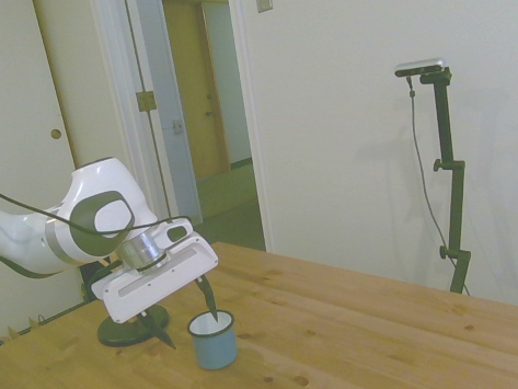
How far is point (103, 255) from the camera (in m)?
0.606
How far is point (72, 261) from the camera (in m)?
0.602
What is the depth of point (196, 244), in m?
0.743
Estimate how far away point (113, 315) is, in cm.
70.6
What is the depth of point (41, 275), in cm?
64.1
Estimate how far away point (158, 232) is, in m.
0.701
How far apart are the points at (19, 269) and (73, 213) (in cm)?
13.9
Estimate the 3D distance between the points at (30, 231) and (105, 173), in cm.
13.0
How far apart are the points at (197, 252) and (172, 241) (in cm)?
5.5
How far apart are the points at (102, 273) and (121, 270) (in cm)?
2.9
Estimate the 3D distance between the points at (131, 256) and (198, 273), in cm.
12.1
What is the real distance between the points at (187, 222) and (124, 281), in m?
0.138
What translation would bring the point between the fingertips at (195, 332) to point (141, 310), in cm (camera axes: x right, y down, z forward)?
-8.0, -5.4, -5.2
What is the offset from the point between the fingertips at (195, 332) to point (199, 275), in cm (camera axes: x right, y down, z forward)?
1.2, -10.7, -2.0
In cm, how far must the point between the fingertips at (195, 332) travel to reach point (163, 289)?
11.0
